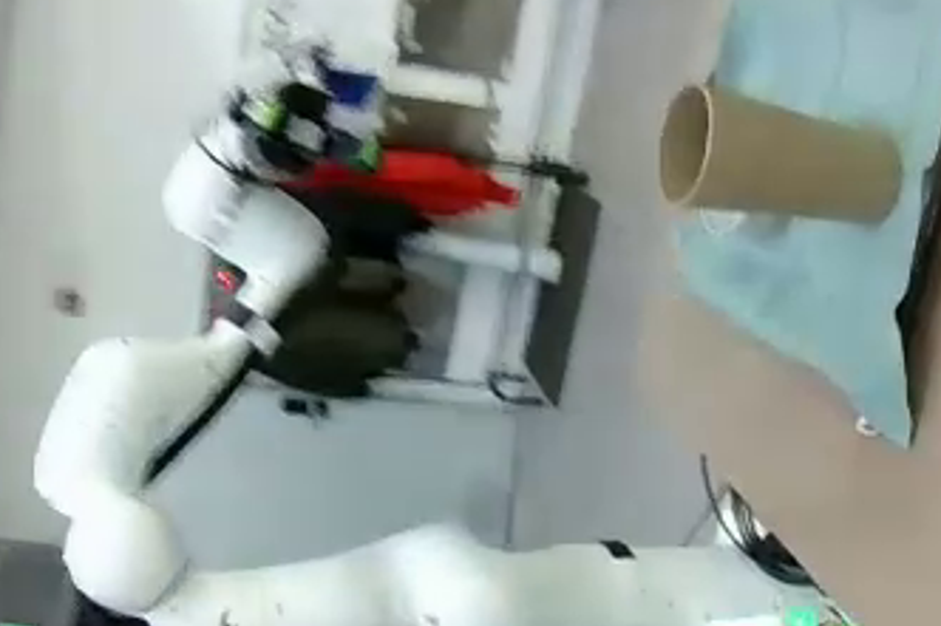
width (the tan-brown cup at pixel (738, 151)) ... 66 millimeters
